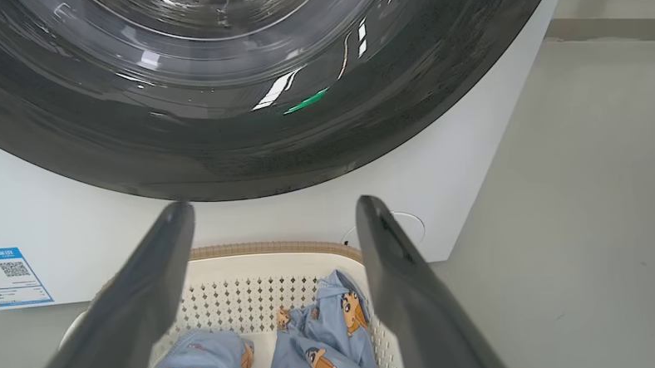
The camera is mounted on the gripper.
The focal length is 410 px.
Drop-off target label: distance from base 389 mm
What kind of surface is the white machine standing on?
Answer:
It is standing on a plain, smooth gray floor.
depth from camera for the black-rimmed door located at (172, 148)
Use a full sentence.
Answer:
The distance from the camera to the black-rimmed door located at (172, 148) comes out to 0.308 m.
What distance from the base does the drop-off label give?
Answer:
389 mm
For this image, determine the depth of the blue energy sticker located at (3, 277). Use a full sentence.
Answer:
The distance from the camera to the blue energy sticker located at (3, 277) is 0.410 m.
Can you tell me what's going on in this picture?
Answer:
A gripper with two dark fingers is positioned over a light basket holding blue patterned fabric, in front of a white machine with a round, dark-rimmed door.
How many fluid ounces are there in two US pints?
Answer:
There are 32 US fluid ounces in two US pints.
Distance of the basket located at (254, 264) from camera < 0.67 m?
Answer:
yes
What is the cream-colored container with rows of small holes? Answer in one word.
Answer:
Basket
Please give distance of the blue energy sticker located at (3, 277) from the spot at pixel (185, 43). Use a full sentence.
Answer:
The distance separating the blue energy sticker located at (3, 277) and the spot at pixel (185, 43) is roughly 0.331 m.
